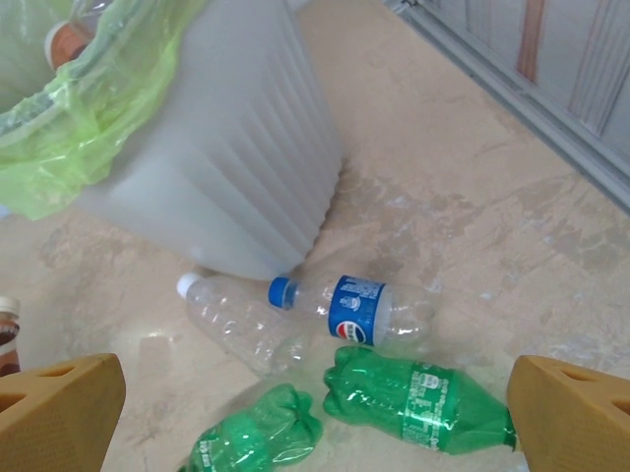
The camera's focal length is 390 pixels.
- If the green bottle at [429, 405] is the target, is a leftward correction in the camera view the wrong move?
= yes
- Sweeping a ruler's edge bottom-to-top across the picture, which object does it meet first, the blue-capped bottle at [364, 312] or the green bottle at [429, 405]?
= the green bottle
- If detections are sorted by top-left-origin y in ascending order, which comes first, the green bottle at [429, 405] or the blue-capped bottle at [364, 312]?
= the blue-capped bottle
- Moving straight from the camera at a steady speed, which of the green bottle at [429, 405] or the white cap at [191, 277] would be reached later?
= the white cap
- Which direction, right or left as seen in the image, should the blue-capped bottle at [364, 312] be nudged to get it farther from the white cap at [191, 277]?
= right
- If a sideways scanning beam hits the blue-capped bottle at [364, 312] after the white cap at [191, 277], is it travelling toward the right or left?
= right
